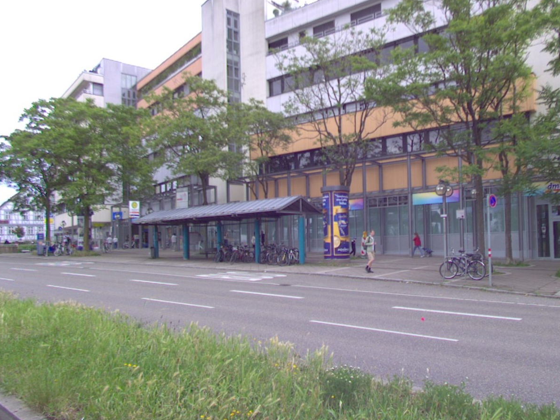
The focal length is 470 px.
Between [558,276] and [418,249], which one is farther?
[418,249]

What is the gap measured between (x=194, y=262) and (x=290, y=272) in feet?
34.8

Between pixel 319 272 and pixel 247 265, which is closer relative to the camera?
pixel 319 272

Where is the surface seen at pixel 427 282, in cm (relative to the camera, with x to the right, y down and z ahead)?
(536, 256, 1647)

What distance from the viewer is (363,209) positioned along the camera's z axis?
31299 mm

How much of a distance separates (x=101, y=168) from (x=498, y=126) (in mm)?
33561

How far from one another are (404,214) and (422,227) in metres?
1.62

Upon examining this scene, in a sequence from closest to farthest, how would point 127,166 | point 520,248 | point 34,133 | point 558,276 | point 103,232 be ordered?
point 558,276
point 520,248
point 127,166
point 34,133
point 103,232

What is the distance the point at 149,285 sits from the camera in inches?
683

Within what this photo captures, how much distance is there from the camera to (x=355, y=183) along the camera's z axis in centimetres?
3459

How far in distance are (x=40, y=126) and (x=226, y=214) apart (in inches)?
1003

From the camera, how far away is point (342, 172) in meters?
29.2

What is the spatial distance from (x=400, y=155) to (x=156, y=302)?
21037 millimetres

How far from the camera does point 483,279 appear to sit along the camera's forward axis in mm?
16417

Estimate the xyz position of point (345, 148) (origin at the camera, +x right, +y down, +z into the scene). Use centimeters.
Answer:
(414, -374, 2926)

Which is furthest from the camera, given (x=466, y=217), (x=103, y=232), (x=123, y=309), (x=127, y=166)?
(x=103, y=232)

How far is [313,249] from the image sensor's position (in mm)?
37119

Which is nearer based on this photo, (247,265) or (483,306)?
(483,306)

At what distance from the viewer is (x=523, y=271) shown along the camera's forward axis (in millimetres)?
19978

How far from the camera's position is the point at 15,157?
3833cm

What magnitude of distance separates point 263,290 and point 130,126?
105ft

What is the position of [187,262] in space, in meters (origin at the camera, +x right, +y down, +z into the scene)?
(-5.86, 3.33, 31.26)

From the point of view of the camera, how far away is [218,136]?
34.5 meters
